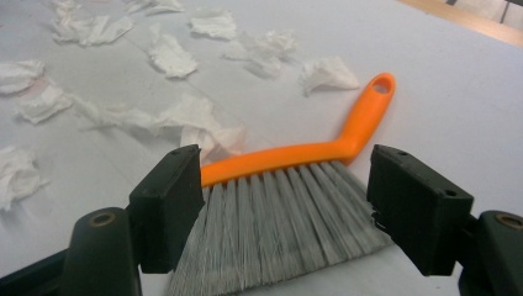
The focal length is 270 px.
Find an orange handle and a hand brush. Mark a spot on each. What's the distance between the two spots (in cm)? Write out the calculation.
Orange handle: at (281, 157), depth ~ 17.6 cm
Hand brush: at (284, 225), depth ~ 15.6 cm
Difference in the image plane ~ 3.9 cm
Depth difference = 17.6 - 15.6 = 2.0 cm
Total distance = sqrt(difference in the image plane**2 + depth difference**2) = sqrt(3.9**2 + 2.0**2) = 4.4 cm
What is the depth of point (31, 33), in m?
0.269
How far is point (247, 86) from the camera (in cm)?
24.0
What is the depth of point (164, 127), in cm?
19.2
